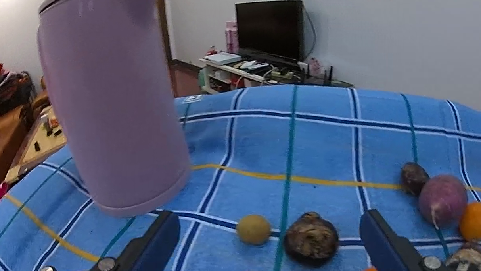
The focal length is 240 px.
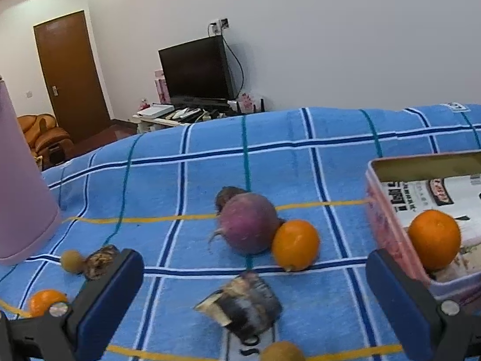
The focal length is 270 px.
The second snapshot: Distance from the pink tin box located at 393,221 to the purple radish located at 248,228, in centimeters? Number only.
10.8
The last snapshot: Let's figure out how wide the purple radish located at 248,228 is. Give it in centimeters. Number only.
4.7
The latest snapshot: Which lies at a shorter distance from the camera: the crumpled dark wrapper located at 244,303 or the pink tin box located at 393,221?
crumpled dark wrapper
